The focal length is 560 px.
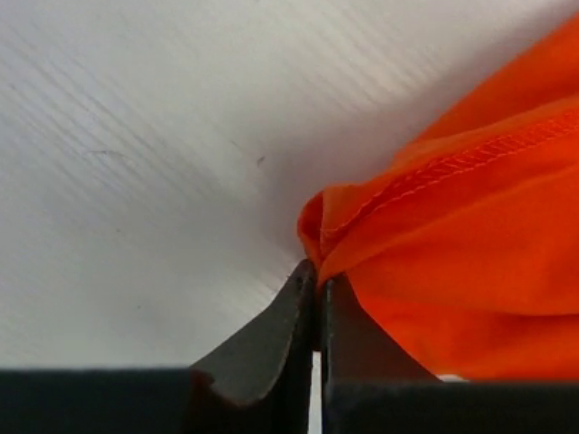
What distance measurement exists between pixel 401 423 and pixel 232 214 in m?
0.14

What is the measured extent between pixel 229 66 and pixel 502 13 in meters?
0.08

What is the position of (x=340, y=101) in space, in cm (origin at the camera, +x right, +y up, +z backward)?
(1.5, 3.4, -16.4)

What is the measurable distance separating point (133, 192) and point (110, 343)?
0.161ft

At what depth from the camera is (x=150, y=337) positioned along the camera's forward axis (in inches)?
7.09

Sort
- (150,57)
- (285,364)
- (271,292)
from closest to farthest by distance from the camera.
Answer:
1. (285,364)
2. (150,57)
3. (271,292)

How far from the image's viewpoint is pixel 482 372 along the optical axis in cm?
16.8

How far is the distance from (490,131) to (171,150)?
9.2 cm

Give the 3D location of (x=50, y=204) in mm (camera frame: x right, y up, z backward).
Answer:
(-68, 4, -167)

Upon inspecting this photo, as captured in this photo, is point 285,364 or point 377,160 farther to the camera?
point 377,160

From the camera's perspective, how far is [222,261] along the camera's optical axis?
0.17m

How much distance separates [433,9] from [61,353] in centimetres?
15.4

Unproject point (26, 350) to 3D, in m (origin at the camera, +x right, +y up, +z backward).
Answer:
(-0.080, -0.041, -0.178)

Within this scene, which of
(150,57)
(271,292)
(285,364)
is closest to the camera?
(285,364)

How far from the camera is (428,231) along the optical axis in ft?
0.52

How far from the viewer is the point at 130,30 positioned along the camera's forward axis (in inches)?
6.12

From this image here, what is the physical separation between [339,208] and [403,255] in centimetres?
2.5

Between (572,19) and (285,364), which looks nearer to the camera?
(285,364)

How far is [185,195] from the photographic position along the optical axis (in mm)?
169

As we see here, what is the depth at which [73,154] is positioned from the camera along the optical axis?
163 mm

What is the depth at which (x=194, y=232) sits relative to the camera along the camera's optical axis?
172 millimetres

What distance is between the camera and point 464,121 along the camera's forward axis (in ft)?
0.53

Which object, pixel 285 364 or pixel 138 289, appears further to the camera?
pixel 138 289
